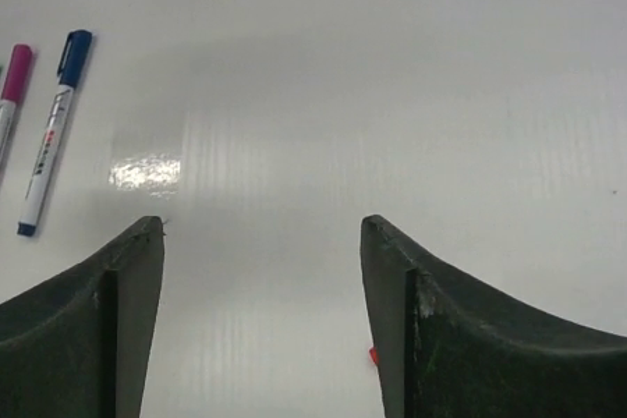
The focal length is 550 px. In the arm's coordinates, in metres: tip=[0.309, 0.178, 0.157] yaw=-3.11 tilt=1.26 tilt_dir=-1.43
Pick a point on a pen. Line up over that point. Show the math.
Pen: pixel (20, 64)
Spot straight below the gripper: (347, 293)
Gap right in the image ≈ -0.214 m
Gap up in the image ≈ 0.160 m
Image right, in the arm's axes = (cos(yaw), sin(yaw)) = (cos(-3.11), sin(-3.11)) = (-1.000, -0.032)
Image up, in the arm's axes = (-sin(yaw), cos(yaw)) = (0.032, -1.000)
Move = gap right × image right + gap up × image up = -0.214 × (-1.000, -0.032) + 0.160 × (0.032, -1.000) = (0.219, -0.153) m
New position = tip + move = (0.309, 0.178) + (0.219, -0.153) = (0.528, 0.025) m
Length of the move = √(0.219² + (-0.153)²) = 0.267 m
Already lined up (within 0.02 m)? 0.267 ≥ 0.02, so no
